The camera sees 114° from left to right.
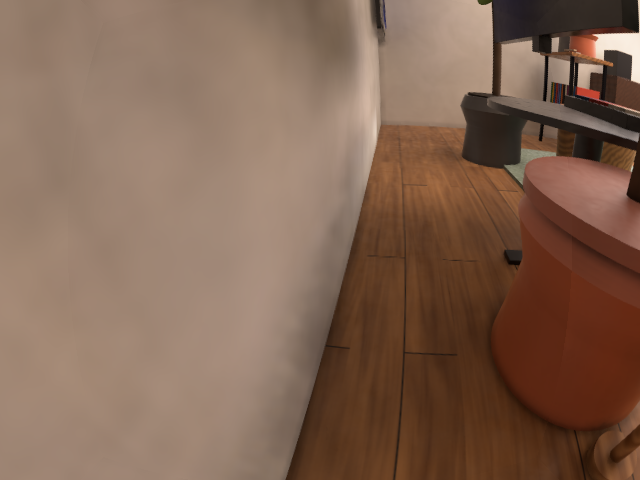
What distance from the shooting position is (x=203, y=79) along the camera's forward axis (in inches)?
8.43

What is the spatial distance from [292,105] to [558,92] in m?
3.063

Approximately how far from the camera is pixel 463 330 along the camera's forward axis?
740 mm

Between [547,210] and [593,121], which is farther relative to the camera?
[593,121]

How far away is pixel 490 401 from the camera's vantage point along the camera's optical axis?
551 millimetres

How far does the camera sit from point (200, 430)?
226mm

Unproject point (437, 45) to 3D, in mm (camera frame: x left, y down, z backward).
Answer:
(-1158, -1918, -2620)

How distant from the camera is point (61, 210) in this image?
113mm

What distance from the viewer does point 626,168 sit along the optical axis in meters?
1.279

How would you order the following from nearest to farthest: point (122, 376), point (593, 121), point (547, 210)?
point (122, 376)
point (547, 210)
point (593, 121)

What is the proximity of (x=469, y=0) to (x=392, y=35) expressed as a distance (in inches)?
35.44

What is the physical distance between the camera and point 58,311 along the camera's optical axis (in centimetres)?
11.1

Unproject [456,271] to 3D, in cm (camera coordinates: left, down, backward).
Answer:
(-43.4, 10.0, -95.5)

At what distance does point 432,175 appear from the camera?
5.683ft

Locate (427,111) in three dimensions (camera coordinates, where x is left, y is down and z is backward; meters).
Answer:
(-1.104, -1.319, -2.993)

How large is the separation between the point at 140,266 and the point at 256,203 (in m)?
0.176

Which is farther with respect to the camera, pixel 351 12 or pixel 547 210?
pixel 351 12

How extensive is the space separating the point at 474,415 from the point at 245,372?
19.52 inches

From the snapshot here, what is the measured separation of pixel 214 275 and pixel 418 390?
0.544m

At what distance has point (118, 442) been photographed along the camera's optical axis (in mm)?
137

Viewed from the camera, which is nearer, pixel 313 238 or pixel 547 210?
pixel 547 210

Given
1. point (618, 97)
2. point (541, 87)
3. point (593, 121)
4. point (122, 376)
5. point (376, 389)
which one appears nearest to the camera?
point (122, 376)

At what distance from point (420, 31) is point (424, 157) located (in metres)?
1.603
